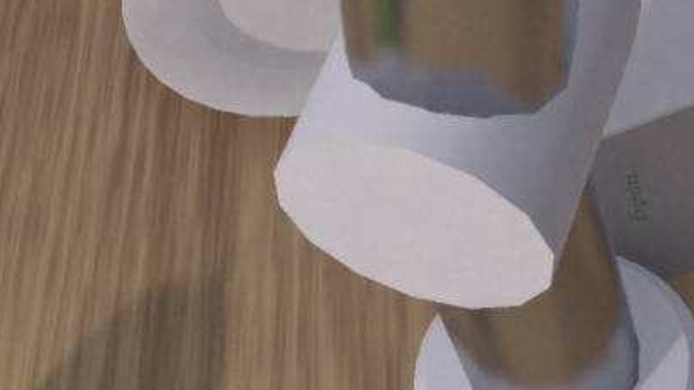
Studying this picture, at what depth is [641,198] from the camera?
0.42m

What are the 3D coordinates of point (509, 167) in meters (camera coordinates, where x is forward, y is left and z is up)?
(0.284, -0.030, 0.005)

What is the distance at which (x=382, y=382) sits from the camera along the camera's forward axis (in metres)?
0.46

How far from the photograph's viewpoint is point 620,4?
1.031ft

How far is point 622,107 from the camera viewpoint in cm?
39.8

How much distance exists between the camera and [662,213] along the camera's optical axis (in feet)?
1.40

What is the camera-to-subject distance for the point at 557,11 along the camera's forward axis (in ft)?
0.89

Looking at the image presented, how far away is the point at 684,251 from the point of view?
1.457 feet

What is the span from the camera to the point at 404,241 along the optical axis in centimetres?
31.0

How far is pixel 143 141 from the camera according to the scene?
0.54 metres
